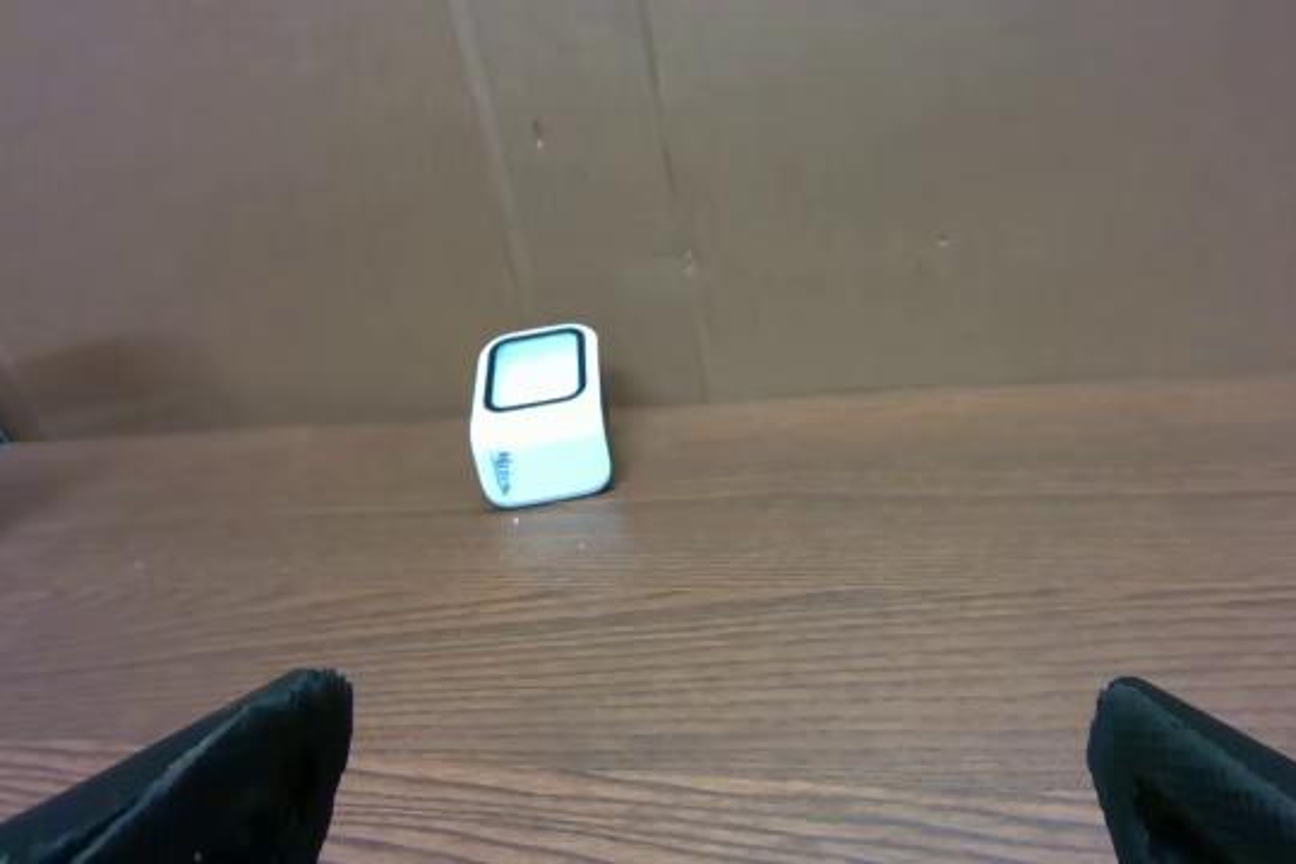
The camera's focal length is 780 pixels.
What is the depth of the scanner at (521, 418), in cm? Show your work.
Actual span ≈ 8.9 cm
Edges: (471, 425), (604, 408)
Apparent span = √((604 − 471)² + (425 − 408)²) = 134 px
Distance = focal length × actual span ÷ apparent span = 780 × 8.9 ÷ 134 = 51.8 cm
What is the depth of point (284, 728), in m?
0.082
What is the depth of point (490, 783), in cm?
32.6
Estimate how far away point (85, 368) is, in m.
0.784
